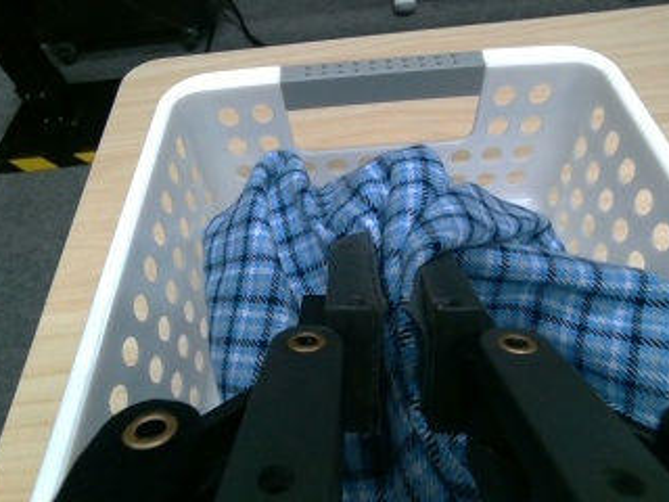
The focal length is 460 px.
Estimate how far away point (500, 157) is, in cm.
20.8
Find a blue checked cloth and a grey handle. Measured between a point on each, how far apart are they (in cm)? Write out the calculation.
Blue checked cloth: at (655, 354), depth ≈ 9.0 cm
Grey handle: at (437, 76), depth ≈ 17.5 cm
Gap in the image plane ≈ 9.2 cm
Depth gap = 17.5 − 9.0 = 8.5 cm
Total distance = √(gap in the image plane² + depth gap²) = √(9.2² + 8.5²) = 12.5 cm
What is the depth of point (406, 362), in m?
0.09
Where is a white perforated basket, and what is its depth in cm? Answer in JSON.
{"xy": [563, 149], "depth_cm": 19.5}
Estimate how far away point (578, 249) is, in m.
0.19
